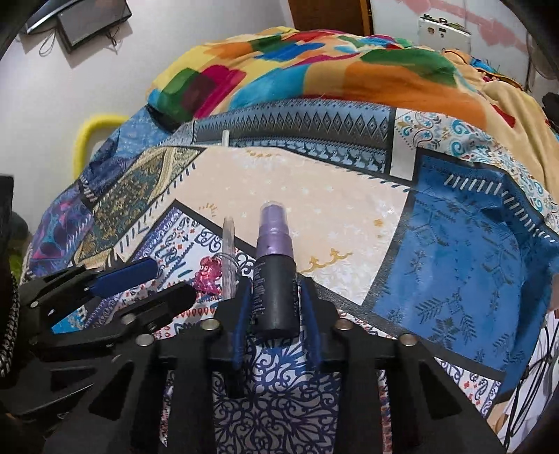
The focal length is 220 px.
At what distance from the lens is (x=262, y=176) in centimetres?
18.0

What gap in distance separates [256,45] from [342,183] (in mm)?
544

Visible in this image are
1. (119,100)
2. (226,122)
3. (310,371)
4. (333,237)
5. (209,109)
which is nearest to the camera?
(310,371)

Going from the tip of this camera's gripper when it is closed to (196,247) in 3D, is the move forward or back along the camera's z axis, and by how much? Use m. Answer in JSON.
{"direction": "forward", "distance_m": 0.030}

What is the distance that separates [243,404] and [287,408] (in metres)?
0.026

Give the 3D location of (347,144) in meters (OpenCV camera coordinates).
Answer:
(0.084, -0.098, 0.219)

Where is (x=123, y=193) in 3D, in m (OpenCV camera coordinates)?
(-0.211, -0.053, 0.249)

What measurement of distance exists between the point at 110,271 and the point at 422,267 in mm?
204

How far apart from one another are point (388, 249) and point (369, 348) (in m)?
0.077

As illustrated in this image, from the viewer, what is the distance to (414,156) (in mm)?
171

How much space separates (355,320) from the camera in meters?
0.106

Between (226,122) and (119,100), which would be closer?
(226,122)

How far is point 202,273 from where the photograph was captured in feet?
0.477

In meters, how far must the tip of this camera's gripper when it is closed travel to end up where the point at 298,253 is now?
0.028

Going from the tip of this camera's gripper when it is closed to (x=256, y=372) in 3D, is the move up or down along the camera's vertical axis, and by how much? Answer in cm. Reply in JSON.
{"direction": "down", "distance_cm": 4.4}

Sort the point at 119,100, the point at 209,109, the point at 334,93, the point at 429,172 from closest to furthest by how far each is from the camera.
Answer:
the point at 429,172
the point at 334,93
the point at 209,109
the point at 119,100

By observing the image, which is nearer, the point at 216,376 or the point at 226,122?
the point at 216,376

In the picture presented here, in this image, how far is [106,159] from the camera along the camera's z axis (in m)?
0.384

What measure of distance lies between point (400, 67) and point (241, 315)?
29.7cm

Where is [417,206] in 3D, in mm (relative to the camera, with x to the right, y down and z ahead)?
(104, -18, 130)

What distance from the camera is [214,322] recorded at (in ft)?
0.254

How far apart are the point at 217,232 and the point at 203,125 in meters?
0.318

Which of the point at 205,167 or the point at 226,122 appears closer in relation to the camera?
the point at 205,167

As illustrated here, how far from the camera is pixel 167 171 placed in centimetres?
23.8

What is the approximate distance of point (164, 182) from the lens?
22.3 centimetres

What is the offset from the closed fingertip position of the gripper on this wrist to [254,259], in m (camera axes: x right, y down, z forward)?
(-0.013, -0.018, 0.012)

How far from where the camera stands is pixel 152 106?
45.8 centimetres
